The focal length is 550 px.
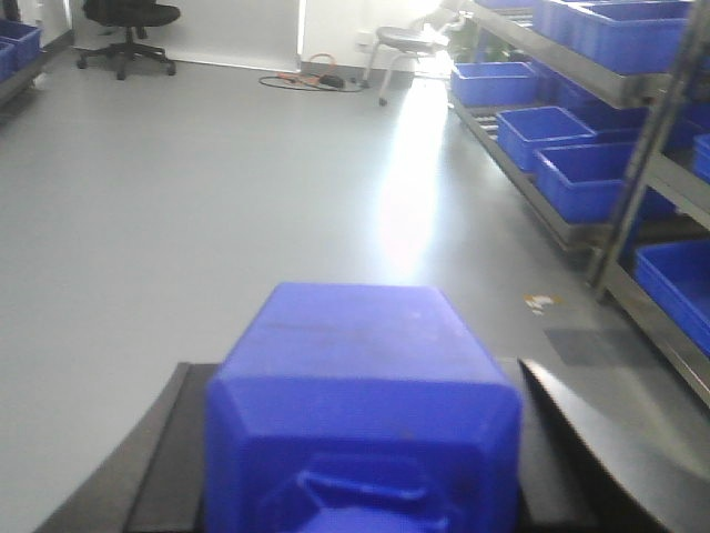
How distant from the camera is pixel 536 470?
0.272ft

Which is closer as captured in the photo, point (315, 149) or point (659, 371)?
point (659, 371)

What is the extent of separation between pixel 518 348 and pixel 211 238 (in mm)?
1172

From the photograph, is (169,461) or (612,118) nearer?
(169,461)

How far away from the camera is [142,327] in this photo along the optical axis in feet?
5.353

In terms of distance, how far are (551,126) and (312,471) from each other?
109.57 inches

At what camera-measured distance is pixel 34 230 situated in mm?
1996

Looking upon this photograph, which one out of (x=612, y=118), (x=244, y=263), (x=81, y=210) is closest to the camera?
(x=244, y=263)

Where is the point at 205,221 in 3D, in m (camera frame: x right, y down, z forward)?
(-0.589, -0.106, 2.194)

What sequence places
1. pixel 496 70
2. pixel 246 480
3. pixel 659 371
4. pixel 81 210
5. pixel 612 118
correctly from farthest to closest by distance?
pixel 496 70
pixel 612 118
pixel 81 210
pixel 659 371
pixel 246 480

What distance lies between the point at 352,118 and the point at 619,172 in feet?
5.691

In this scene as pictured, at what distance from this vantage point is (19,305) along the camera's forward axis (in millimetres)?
1651

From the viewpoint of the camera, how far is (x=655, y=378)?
5.432 ft

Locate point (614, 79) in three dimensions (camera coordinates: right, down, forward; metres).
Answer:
(0.861, -0.557, 1.824)

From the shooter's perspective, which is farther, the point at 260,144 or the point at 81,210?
the point at 260,144

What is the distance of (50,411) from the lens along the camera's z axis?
1341 mm

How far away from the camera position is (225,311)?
173.0cm

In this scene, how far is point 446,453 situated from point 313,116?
3.504 m

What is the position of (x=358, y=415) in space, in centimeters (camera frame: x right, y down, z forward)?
(0.1, 2.2, 7.1)

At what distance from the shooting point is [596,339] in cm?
179.0

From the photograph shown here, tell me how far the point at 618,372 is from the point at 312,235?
46.18 inches

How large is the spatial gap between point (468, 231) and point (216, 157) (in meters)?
1.297

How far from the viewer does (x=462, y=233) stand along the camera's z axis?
2325mm
